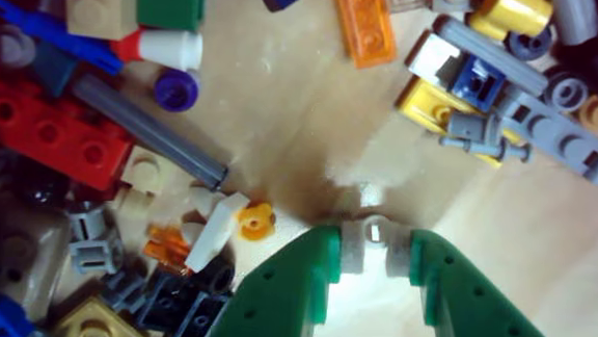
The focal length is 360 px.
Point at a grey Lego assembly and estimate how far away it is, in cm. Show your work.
Location: (450, 28)
Endpoints: (437, 20), (543, 88)
Span in pixels = sqrt((543 - 437)^2 + (88 - 20)^2) = 126 px
Real span: about 2.9 cm
Depth = focal length * real span / span in pixels = 360 * 2.9 / 126 = 8.3 cm
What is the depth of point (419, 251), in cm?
9.1
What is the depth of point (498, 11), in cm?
7.4
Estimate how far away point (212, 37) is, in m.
0.084
